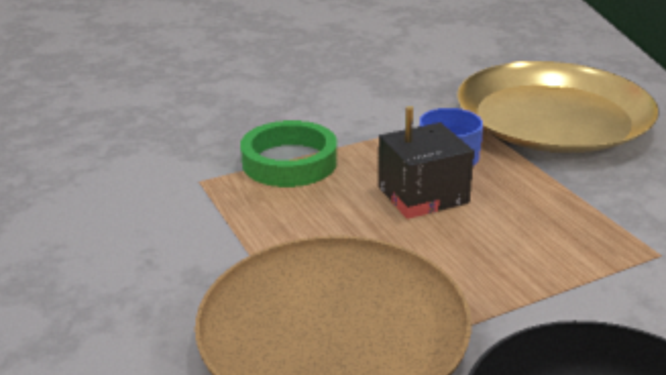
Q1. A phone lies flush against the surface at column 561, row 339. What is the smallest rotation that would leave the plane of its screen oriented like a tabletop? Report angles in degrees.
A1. 85 degrees

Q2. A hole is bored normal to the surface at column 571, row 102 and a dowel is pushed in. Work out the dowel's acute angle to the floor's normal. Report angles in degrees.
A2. 0 degrees

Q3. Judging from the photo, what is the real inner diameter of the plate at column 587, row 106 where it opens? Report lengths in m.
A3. 0.22 m

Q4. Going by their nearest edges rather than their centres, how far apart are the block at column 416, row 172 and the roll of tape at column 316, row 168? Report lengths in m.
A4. 0.05 m

